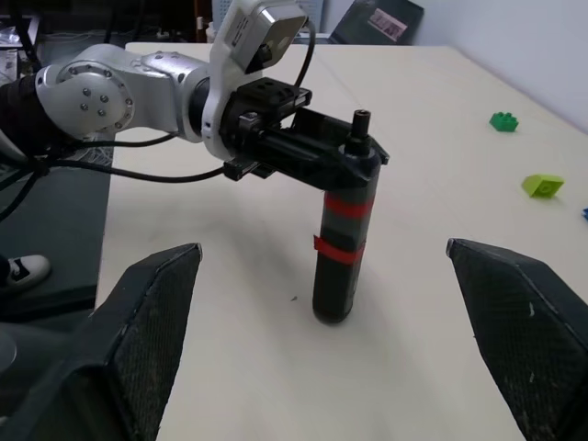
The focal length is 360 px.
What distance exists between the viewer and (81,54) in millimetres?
264

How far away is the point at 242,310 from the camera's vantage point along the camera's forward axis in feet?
1.010

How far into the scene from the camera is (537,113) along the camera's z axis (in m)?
0.673

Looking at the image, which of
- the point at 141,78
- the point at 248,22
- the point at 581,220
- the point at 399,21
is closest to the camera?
the point at 248,22

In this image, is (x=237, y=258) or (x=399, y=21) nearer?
(x=237, y=258)

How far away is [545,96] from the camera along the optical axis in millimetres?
708

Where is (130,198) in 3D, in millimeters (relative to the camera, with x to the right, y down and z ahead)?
(-168, -25, 392)

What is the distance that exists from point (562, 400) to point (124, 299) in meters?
0.079

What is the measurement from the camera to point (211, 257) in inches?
13.57

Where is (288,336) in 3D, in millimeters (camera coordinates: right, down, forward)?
(2, 93, 294)

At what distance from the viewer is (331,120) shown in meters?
0.240

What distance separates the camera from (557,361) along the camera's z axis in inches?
2.43

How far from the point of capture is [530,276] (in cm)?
7.1

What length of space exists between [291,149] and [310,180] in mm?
21

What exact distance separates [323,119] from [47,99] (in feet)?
0.664

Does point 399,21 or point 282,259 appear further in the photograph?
point 399,21

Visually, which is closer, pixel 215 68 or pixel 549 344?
pixel 549 344

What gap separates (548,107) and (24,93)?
2.772 feet

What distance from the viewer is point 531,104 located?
0.704 metres

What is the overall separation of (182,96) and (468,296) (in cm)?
22.3

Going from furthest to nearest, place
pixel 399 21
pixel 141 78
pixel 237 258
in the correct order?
pixel 399 21 > pixel 237 258 > pixel 141 78

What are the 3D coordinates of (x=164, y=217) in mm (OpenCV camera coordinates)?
(-125, -5, 377)

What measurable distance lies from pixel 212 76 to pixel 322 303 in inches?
7.29
